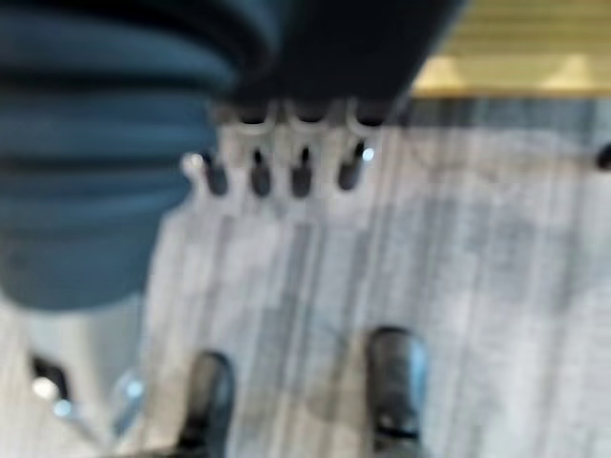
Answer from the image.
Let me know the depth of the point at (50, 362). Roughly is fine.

About 0.09 m.

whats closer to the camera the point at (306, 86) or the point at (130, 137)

The point at (130, 137).

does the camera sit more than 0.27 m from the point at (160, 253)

Yes.

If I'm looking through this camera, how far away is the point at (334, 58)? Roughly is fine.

About 0.08 m.

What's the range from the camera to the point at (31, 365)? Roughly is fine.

About 0.09 m.

